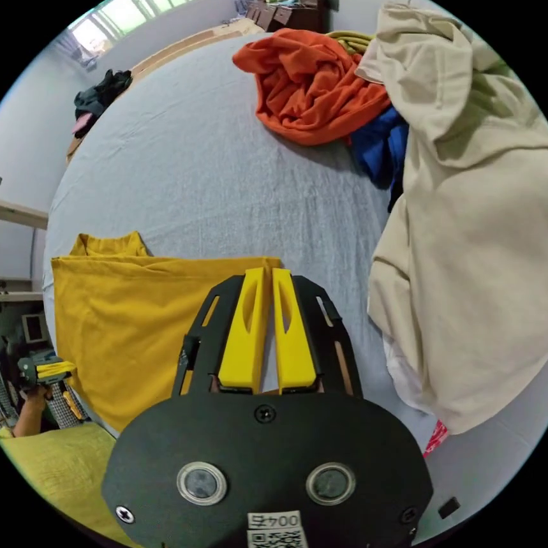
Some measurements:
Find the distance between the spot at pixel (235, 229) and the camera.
24.9 centimeters
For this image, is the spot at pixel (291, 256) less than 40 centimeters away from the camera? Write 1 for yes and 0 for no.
1
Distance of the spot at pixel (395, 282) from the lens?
15.6 centimeters
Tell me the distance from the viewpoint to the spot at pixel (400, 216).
15.2 centimeters
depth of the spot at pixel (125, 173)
29.1 centimeters
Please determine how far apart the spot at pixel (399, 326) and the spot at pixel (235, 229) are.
24.1 centimeters
